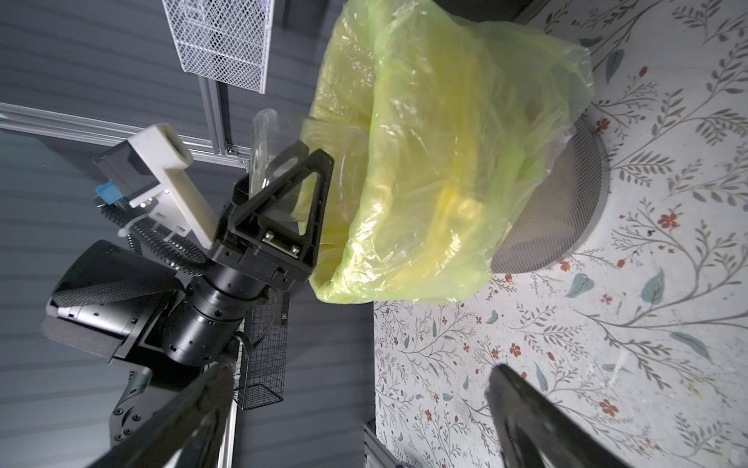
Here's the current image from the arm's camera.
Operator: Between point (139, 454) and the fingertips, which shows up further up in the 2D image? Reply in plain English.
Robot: In the 2D image, the fingertips appear further up.
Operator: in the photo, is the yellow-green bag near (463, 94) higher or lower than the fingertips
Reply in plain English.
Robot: In the photo, the yellow-green bag near (463, 94) appears higher than the fingertips.
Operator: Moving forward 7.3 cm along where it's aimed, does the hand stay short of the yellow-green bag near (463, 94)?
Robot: yes
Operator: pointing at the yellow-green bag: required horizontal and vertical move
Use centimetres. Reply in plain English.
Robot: The in-plane displacement between the gripper axis and the yellow-green bag amounts to 5.5 cm to the right and 8.5 cm up.
